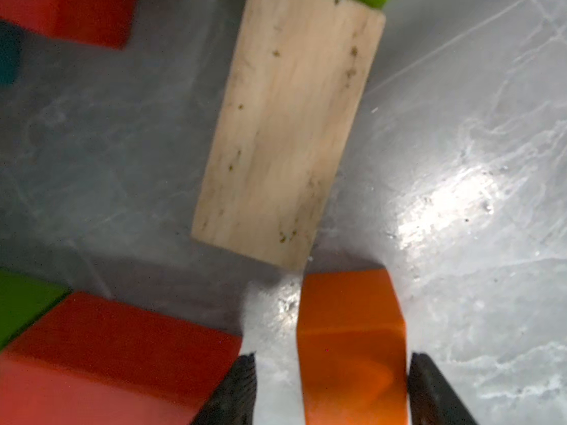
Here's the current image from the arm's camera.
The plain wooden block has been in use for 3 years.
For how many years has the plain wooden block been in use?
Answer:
The plain wooden block has been in use for 3 years.
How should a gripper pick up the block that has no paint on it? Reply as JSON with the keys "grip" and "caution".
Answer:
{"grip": "close the fingers on its two long opposite sides, near the middle", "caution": "avoid knocking the neighbouring blocks"}
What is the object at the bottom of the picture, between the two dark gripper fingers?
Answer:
An orange block
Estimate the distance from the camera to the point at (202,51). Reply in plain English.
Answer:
Relative to the camera, the point at (202,51) sits at a depth of 10.0 cm.
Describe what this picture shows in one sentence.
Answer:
Several coloured blocks and a plain wooden one lie on a shiny grey surface, with two dark gripper fingers on either side of an orange block.
